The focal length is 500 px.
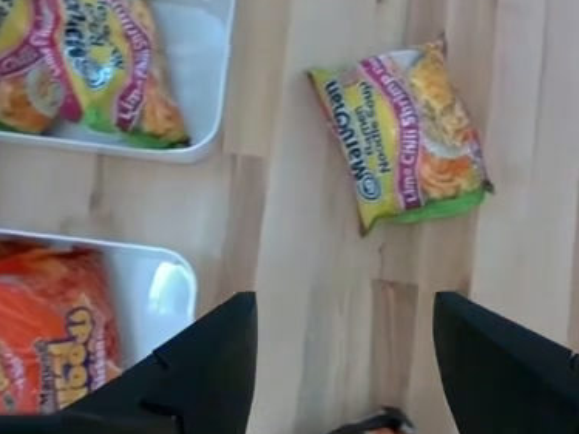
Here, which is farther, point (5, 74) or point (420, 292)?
point (420, 292)

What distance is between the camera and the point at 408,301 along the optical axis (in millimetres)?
393

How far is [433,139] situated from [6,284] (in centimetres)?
29.2

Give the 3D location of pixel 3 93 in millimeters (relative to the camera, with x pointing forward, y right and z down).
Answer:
(326, -184, -80)

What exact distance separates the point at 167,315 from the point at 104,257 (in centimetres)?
6.3

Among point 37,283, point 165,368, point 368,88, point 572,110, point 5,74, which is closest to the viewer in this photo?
point 165,368

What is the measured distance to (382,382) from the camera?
0.384 meters

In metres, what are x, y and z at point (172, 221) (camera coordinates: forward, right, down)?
(0.382, -0.089, 0.004)

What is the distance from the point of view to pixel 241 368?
8.7 cm

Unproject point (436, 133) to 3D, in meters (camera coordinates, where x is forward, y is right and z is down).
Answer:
(0.367, 0.108, -0.061)

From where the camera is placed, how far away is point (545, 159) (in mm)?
417

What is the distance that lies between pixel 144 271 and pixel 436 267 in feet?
0.743

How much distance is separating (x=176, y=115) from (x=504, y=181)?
0.875ft

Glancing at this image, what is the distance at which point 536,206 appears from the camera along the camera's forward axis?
412 millimetres

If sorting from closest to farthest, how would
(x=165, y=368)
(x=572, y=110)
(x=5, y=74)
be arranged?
(x=165, y=368) → (x=5, y=74) → (x=572, y=110)

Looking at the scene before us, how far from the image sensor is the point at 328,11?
41.2 cm

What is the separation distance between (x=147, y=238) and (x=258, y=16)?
0.648ft

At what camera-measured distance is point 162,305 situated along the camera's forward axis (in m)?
0.370

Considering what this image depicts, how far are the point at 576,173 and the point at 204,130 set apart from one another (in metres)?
0.312

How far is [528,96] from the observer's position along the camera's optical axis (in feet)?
1.383

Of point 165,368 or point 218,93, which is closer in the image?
point 165,368

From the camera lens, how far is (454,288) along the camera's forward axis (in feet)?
1.306
